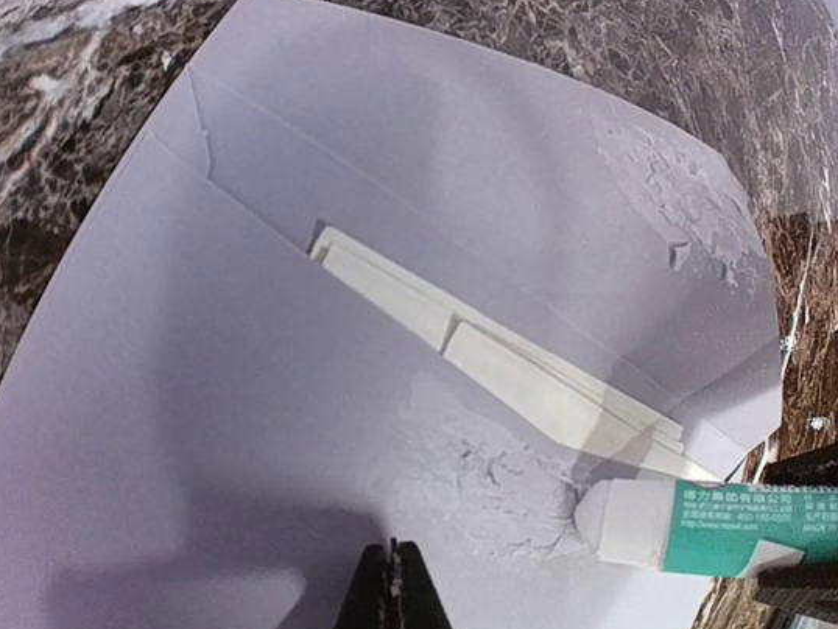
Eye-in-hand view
**Question:** Which of the grey envelope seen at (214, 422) or the white-and-green glue tube would come nearer the other if slid rightward in the camera's view?
**Answer:** the grey envelope

**Question:** Looking from the camera, should the label 'the white-and-green glue tube is on the right of the grey envelope' be rejected?
**Answer:** no

**Question:** Suppose the wrist-camera picture is spun 180 degrees. Of the grey envelope or the white-and-green glue tube, which ends up closer to the image's top?
**Answer:** the white-and-green glue tube

